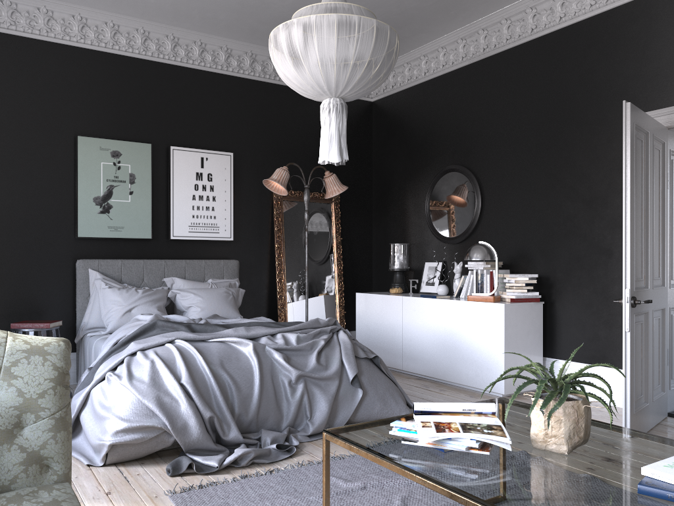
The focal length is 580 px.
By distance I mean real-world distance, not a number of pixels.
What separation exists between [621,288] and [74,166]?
5470mm

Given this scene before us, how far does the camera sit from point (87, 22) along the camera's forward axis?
611 centimetres

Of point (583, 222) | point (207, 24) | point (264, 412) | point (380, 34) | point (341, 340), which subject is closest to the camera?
point (380, 34)

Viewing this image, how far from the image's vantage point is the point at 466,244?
21.9ft

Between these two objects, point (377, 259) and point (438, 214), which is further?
point (377, 259)

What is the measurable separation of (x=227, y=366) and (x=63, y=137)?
3.46 m

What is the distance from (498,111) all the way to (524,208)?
113 centimetres

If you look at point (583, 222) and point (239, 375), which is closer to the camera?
point (239, 375)

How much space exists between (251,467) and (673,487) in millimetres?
2482

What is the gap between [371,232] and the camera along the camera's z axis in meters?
8.19

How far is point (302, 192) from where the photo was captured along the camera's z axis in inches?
296

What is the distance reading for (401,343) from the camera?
21.8 ft

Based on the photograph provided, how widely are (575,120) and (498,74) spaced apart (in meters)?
1.16

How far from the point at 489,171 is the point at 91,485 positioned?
491 cm

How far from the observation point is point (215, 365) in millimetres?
4077

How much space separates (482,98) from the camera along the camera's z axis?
6483mm

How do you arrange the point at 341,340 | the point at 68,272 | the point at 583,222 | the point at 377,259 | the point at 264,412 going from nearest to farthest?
the point at 264,412 < the point at 341,340 < the point at 583,222 < the point at 68,272 < the point at 377,259

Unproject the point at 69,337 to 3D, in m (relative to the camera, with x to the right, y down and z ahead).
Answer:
(-2.78, 0.76, 6.07)

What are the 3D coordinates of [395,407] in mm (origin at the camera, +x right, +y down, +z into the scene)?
(465, 1126, 4608)

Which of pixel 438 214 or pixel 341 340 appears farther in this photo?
pixel 438 214

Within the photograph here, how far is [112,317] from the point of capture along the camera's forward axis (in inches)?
221

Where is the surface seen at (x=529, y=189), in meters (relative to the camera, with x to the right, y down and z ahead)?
(1.96, -0.77, 5.95)

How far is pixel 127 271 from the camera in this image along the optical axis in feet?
20.4
